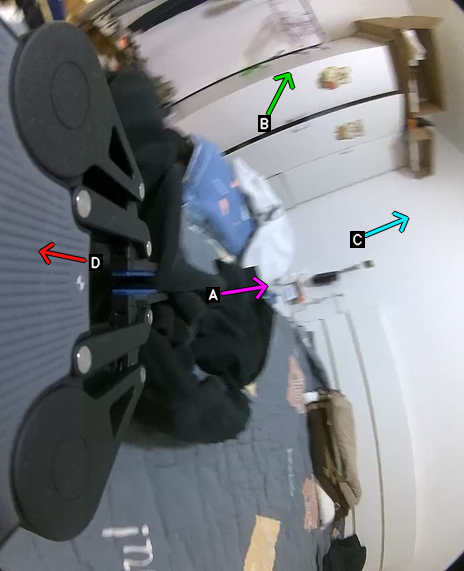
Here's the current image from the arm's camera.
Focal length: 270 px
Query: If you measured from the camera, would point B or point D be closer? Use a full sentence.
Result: Between point B and point D, the one that comes first in depth is point D.
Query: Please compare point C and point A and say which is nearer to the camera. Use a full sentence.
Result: Between point A and point C, the nearer to the camera turns out to be point A.
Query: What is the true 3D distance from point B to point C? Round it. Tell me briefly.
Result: Straight-line distance, point B to point C: 133 centimeters.
